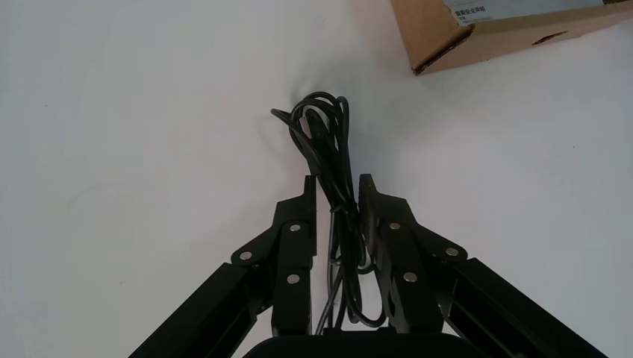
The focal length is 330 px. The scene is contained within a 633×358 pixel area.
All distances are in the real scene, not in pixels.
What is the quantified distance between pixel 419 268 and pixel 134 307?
14.7cm

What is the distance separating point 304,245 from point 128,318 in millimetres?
121

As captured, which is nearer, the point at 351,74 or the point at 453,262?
the point at 453,262

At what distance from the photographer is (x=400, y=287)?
8.2 centimetres

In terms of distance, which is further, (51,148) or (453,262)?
(51,148)

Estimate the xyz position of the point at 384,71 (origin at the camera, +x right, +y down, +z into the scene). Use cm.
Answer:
(4.2, -7.2, 21.1)

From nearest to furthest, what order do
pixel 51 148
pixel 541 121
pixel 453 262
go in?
pixel 453 262 → pixel 51 148 → pixel 541 121

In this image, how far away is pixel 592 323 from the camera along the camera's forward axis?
235 millimetres

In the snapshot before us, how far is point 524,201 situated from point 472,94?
0.084 metres

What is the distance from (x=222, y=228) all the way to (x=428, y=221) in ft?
0.413

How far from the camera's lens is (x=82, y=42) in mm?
167

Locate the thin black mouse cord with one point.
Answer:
(322,130)

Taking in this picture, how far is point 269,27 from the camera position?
0.194m

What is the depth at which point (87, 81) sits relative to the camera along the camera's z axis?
166 millimetres

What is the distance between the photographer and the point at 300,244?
0.100 meters

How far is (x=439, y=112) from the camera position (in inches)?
8.60

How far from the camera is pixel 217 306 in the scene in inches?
3.04

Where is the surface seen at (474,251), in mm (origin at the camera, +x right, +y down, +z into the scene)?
(103, 46, 214)
